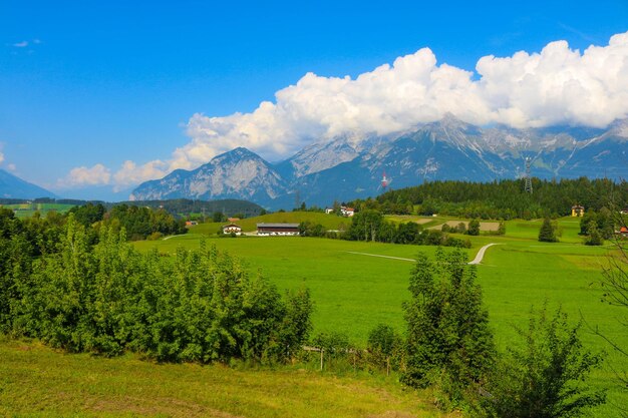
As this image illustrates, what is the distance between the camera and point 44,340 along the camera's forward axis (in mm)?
30781

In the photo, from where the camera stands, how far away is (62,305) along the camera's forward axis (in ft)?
97.0

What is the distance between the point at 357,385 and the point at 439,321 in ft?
21.5

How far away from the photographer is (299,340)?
29.6m

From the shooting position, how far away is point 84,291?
30.5 metres

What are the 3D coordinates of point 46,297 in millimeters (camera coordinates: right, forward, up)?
(-18168, 30203, -5999)

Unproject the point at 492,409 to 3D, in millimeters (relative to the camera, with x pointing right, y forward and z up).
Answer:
(6905, 17234, -7780)

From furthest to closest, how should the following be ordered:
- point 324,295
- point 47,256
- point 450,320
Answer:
point 324,295 > point 47,256 > point 450,320

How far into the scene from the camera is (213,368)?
2759 centimetres

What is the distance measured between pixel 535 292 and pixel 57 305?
191 ft

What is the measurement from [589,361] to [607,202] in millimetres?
9603

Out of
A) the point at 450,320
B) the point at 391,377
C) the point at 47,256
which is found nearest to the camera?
the point at 450,320

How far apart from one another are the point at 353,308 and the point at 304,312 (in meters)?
21.5

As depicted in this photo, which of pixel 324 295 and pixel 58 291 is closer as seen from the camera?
pixel 58 291

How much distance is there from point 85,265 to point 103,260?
48.9 inches

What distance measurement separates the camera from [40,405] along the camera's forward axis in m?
19.4

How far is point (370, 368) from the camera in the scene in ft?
92.7

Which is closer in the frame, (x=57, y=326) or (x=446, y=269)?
(x=446, y=269)

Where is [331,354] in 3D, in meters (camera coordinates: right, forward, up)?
(1.16, 29.27, -9.58)

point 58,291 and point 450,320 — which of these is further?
point 58,291

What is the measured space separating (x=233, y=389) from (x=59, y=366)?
10783 mm

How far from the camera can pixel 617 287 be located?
33.0 ft

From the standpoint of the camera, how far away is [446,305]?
2327 centimetres
